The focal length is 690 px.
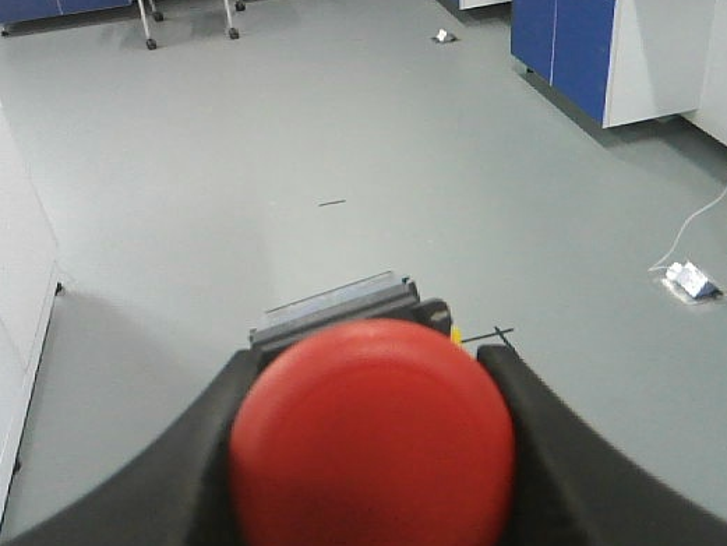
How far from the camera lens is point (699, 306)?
5.500 ft

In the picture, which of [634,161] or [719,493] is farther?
[634,161]

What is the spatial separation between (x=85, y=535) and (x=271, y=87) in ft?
10.273

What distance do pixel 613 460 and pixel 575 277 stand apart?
1807 mm

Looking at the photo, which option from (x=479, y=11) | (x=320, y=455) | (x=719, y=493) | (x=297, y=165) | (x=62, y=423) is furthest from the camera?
(x=479, y=11)

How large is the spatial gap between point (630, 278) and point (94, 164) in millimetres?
1943

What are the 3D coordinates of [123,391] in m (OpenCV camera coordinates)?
(-0.557, 0.274, 1.646)

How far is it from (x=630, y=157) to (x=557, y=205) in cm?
39.5

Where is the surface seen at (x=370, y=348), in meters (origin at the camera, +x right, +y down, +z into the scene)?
(0.001, 0.010, 0.091)

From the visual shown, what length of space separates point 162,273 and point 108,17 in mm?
2913

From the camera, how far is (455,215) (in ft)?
6.858

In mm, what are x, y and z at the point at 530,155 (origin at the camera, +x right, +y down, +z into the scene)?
(576, -403, 2338)

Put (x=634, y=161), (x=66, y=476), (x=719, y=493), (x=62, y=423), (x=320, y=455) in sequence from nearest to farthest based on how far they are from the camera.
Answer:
1. (x=320, y=455)
2. (x=719, y=493)
3. (x=66, y=476)
4. (x=62, y=423)
5. (x=634, y=161)

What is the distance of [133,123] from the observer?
9.463ft

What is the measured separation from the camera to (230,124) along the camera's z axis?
2.775 metres

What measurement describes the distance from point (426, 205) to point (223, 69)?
1642mm

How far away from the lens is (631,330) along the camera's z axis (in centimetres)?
164.1

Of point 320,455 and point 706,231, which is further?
point 706,231

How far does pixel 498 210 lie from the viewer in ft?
6.877

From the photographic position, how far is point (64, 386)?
5.505 feet

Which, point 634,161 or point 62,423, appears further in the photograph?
point 634,161

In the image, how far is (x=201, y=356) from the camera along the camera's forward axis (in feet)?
5.614

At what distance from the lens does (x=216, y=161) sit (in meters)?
2.533
